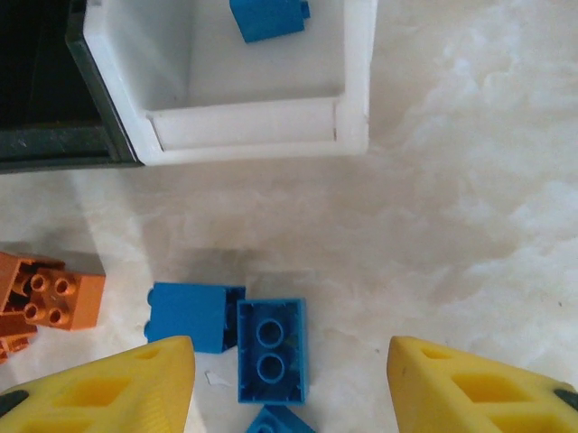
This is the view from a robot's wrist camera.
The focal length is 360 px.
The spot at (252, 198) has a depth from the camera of 20.9cm.
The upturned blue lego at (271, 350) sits 17.1cm from the camera.
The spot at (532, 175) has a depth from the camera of 18.3cm.
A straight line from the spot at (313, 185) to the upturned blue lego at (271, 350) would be 9.2cm long.
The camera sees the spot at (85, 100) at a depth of 24.0cm.
